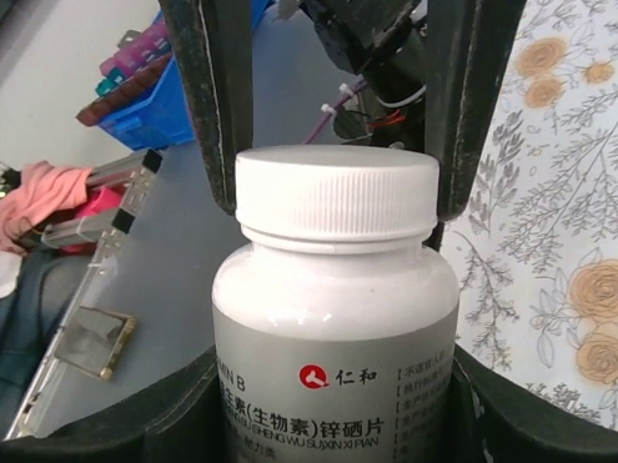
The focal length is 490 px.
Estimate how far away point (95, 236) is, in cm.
74.8
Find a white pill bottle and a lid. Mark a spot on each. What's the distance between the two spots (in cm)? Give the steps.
White pill bottle: at (337, 308), depth ≈ 8.1 cm
Lid: at (340, 194), depth ≈ 7.8 cm
Gap in the image plane ≈ 1.9 cm
Depth gap = 8.1 - 7.8 = 0.3 cm
Total distance = sqrt(gap in the image plane^2 + depth gap^2) = sqrt(1.9^2 + 0.3^2) = 1.9 cm
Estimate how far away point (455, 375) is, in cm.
10.5
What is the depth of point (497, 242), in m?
0.338
